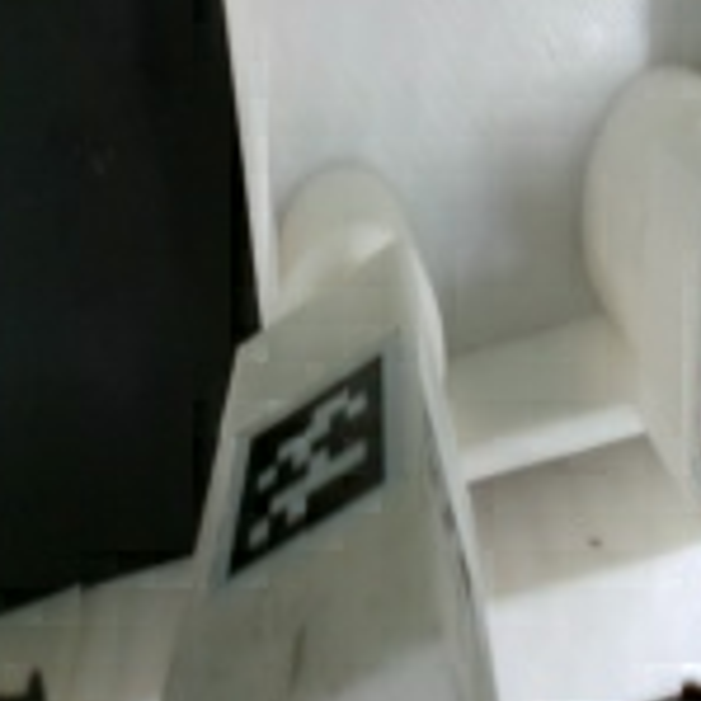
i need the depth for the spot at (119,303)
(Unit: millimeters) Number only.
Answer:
158
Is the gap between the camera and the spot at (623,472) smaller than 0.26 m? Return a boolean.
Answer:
true
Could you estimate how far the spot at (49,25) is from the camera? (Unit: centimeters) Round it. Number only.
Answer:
14
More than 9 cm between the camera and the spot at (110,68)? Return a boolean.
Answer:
true
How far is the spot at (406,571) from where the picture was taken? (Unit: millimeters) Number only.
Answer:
75
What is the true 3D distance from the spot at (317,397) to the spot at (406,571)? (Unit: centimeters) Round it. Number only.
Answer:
3
